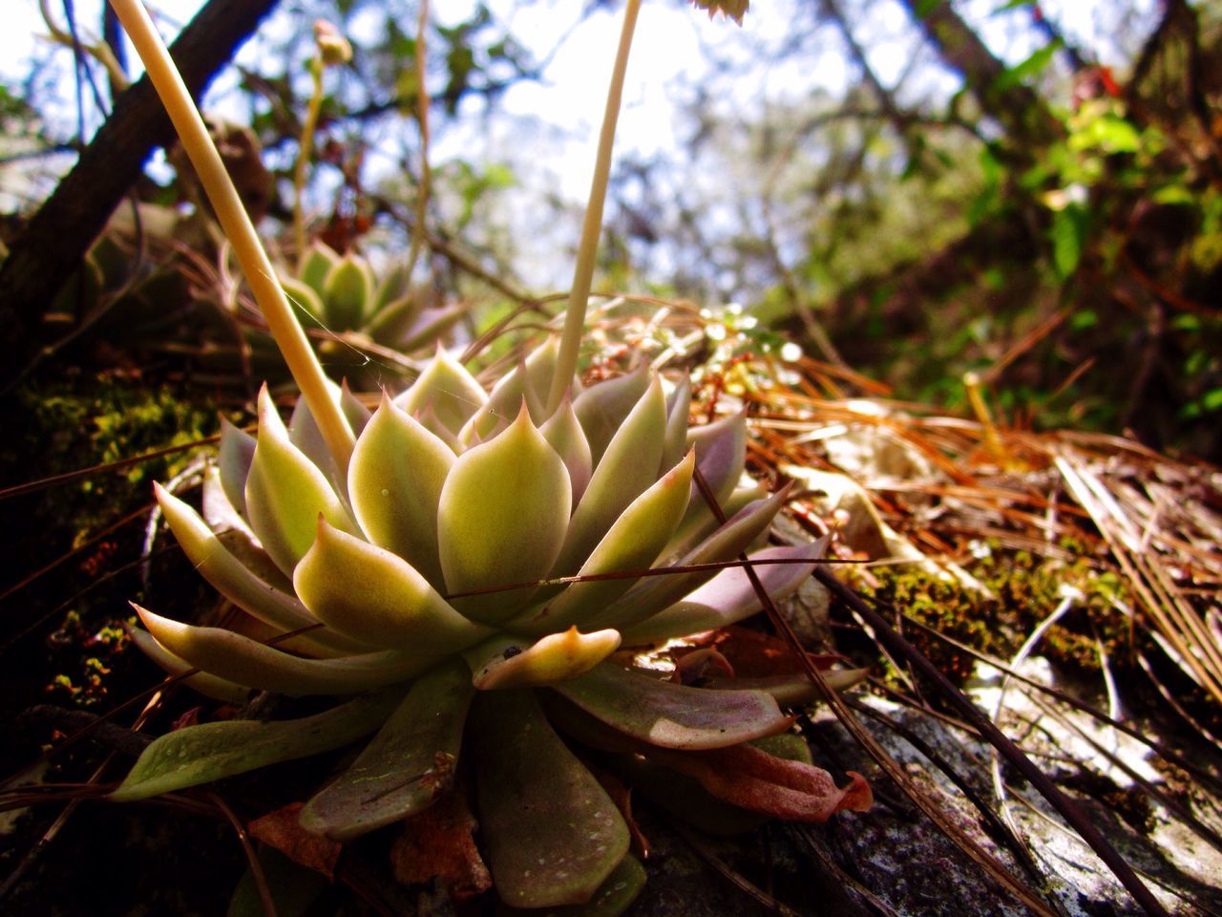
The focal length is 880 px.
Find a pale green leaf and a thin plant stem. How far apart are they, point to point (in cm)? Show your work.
Pale green leaf: pixel (278, 664), depth: about 19.7 cm
Thin plant stem: pixel (305, 154), depth: about 45.7 cm
Gap in the image plane: about 21.9 cm
Depth gap = 45.7 - 19.7 = 26.0 cm
Distance = sqrt(gap in the image plane^2 + depth gap^2) = sqrt(21.9^2 + 26.0^2) = 34.0 cm
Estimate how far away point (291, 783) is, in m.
0.219
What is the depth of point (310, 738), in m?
0.209
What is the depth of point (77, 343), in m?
0.389
